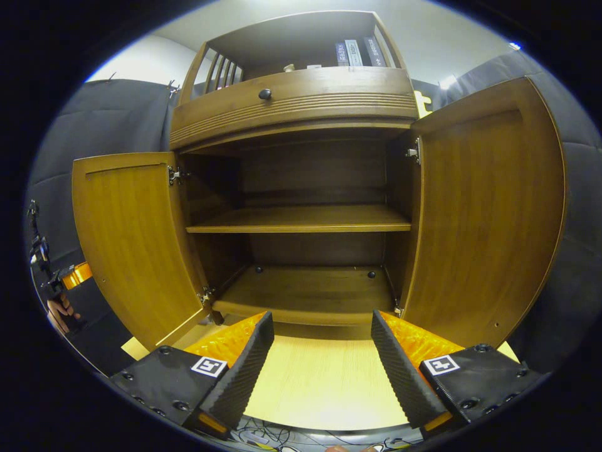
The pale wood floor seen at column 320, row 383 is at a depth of 31.5 cm.
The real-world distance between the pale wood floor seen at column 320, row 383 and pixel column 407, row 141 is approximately 61.2 cm.
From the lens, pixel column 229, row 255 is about 66.1 cm away.
